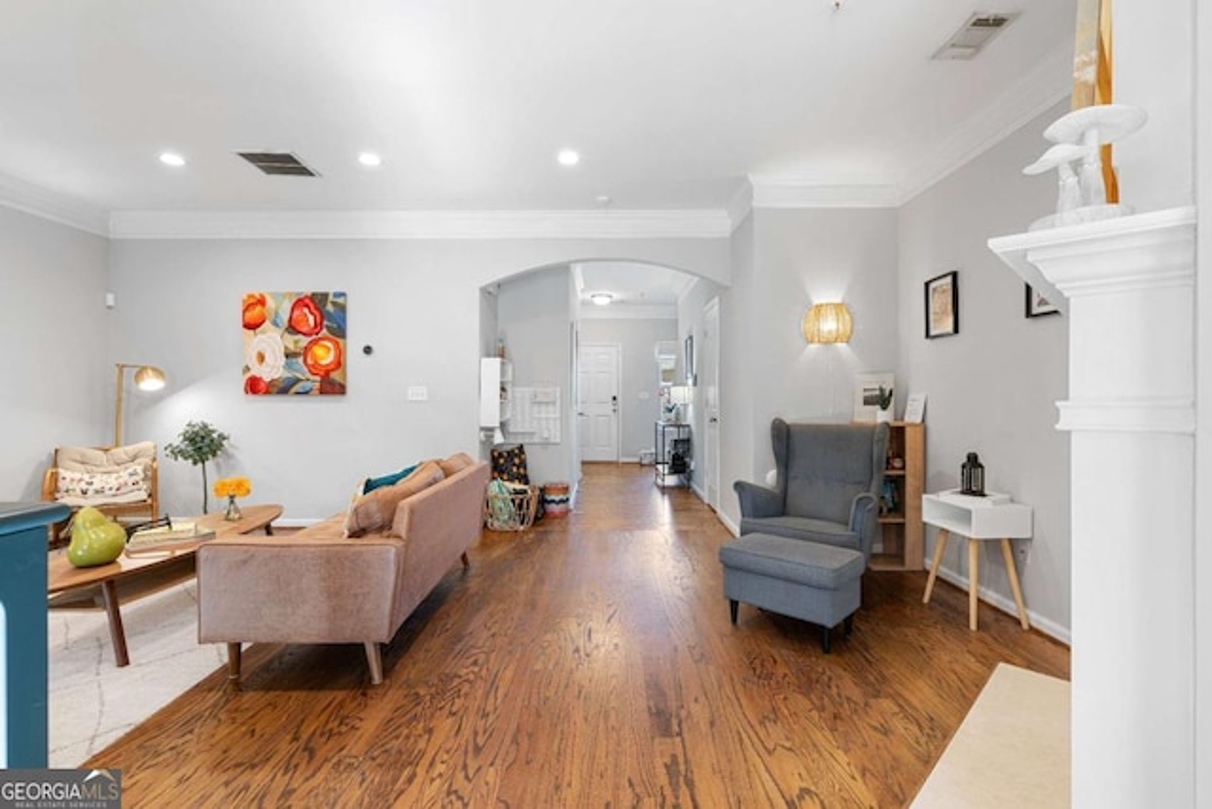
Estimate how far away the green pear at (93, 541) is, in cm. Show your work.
Endpoints: (92, 506), (92, 567)
Actual span ≈ 28.2 cm
Span in pixels = 567 - 506 = 61 px
Focal length ≈ 540 px
Distance = focal length · actual span / span in pixels = 540 · 28.2 / 61 = 249.6 cm
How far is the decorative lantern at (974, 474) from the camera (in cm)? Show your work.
Endpoints: (973, 451), (971, 496)
Actual span ≈ 25.1 cm
Span in pixels = √((973 - 971)² + (496 - 451)²) = 45 px
Distance = focal length · actual span / span in pixels = 540 · 25.1 / 45 = 301.2 cm
